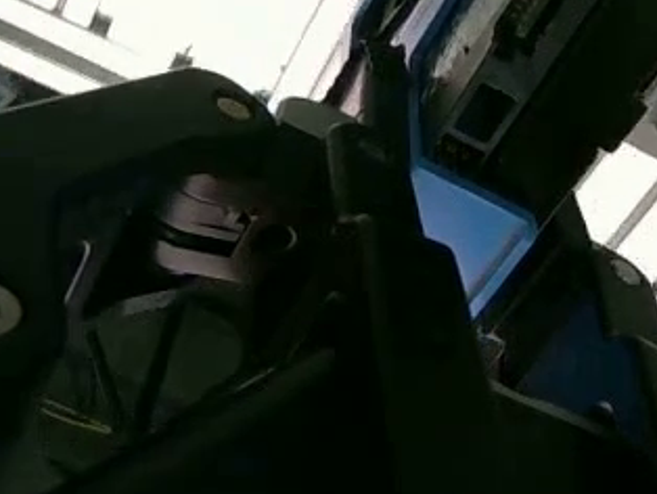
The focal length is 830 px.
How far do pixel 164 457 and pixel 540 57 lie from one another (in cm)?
7.2

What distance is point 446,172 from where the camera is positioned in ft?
0.384

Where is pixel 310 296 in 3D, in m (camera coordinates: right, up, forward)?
(-0.002, -0.005, 0.096)

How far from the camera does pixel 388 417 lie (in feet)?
0.234

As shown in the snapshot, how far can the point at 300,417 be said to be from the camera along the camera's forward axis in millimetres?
79

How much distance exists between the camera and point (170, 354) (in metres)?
1.476

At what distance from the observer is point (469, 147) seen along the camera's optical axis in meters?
0.118

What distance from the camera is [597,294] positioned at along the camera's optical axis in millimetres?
114

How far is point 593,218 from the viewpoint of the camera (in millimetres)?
427

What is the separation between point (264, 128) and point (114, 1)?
11.80 inches

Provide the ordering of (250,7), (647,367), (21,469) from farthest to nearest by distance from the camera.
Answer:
(250,7) > (647,367) > (21,469)

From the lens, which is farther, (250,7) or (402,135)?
(250,7)

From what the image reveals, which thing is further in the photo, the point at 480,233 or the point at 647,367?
the point at 480,233

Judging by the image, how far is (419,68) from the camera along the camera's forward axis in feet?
0.457

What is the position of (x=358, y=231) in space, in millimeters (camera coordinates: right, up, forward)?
(3, 2, 92)

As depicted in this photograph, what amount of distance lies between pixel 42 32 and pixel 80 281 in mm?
323

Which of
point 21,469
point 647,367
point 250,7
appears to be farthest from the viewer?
point 250,7

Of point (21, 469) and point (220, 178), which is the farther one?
point (220, 178)

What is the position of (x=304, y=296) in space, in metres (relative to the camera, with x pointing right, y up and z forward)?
(-0.003, -0.006, 0.097)

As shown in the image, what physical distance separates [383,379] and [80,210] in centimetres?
3.6

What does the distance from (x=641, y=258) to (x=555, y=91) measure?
35.6cm

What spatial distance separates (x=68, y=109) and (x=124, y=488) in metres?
0.045

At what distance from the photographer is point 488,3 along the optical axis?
119 millimetres
